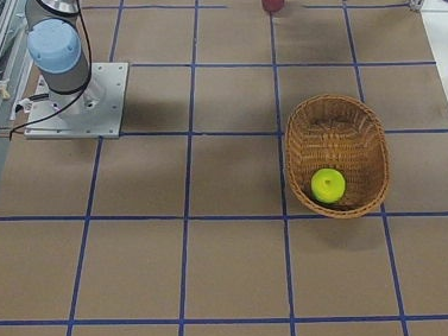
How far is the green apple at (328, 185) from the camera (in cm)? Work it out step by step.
Opposite edges: (311, 185), (345, 185)
Actual size ≈ 7.6 cm
Apparent size = 345 - 311 = 34 px
Focal length ≈ 440 px
Depth = focal length × actual size / apparent size = 440 × 7.6 / 34 = 98.4 cm
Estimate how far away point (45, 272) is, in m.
1.001
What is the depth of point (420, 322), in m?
0.938
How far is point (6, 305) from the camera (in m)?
0.961
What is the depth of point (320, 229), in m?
1.047
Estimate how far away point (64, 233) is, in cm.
104.4
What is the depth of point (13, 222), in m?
1.057
